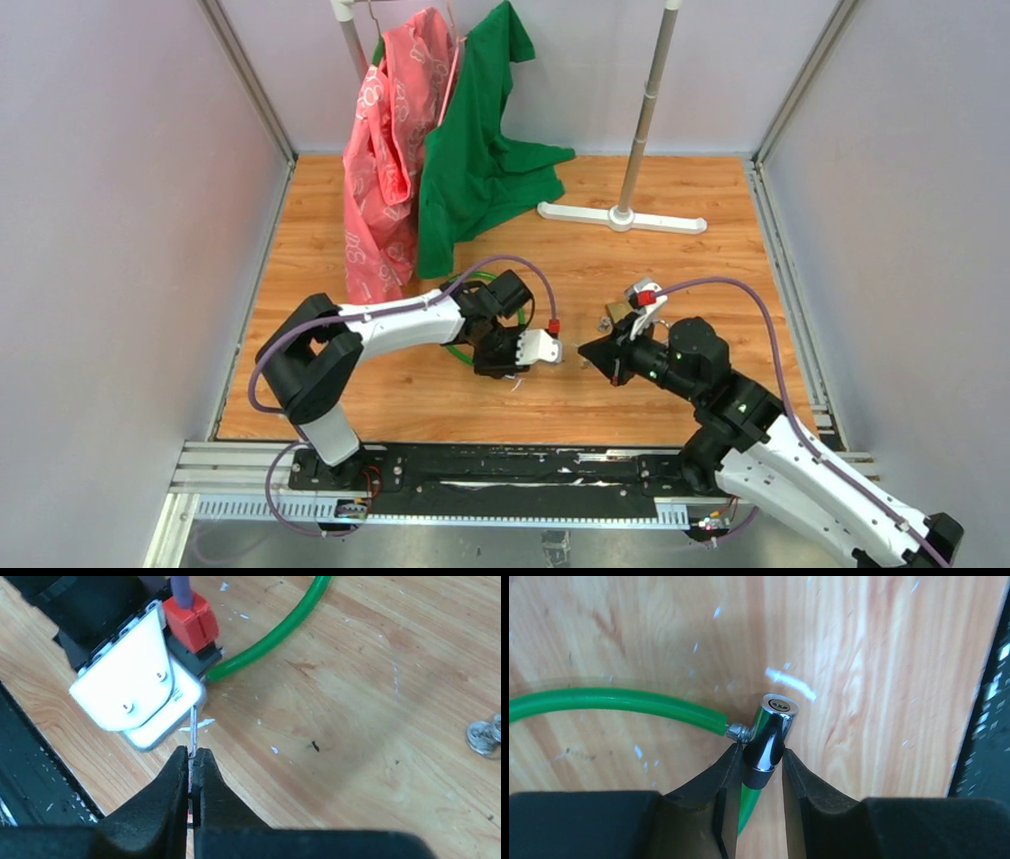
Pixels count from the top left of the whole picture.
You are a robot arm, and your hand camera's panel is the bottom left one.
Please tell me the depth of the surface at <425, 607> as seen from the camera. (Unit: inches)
12.6 inches
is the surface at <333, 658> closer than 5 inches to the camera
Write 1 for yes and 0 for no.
0
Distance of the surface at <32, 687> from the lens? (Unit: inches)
16.2 inches
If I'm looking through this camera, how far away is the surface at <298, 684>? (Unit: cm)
33.0 centimetres
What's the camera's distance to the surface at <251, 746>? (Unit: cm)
32.5 centimetres
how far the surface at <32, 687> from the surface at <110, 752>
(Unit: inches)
5.3 inches
